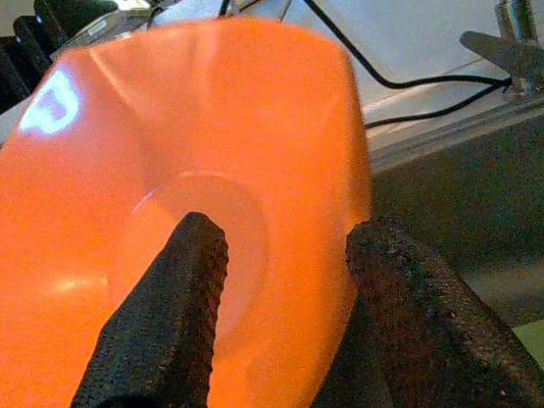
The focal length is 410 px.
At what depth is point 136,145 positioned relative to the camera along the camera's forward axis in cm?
20.2

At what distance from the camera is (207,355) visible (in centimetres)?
7.4

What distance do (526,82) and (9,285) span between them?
439 millimetres

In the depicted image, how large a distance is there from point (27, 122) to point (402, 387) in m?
0.214

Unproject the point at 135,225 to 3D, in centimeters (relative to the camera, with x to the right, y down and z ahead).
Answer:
(-6.7, 1.1, 19.7)

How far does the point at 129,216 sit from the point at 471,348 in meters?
0.175

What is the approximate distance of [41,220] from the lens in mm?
201

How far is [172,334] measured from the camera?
63 mm

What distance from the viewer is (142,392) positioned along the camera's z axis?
55mm

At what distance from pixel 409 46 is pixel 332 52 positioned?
0.353 metres

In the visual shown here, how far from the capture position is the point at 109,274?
0.643 feet

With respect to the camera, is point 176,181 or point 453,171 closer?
point 176,181

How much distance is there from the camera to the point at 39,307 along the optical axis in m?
0.189

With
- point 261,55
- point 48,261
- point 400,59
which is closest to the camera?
point 261,55

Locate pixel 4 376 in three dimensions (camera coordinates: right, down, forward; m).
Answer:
(-0.112, 0.073, 0.167)

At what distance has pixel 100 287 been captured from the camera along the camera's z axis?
0.195m

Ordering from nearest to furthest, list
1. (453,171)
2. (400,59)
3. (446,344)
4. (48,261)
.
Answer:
(446,344) < (48,261) < (453,171) < (400,59)

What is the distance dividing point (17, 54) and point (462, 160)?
728 millimetres

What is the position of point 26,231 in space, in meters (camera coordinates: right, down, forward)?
(-0.123, 0.013, 0.199)

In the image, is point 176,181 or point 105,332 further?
point 176,181

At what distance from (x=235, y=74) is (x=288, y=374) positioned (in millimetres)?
119

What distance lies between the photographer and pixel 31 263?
19.5 cm

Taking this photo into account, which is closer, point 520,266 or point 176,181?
point 176,181
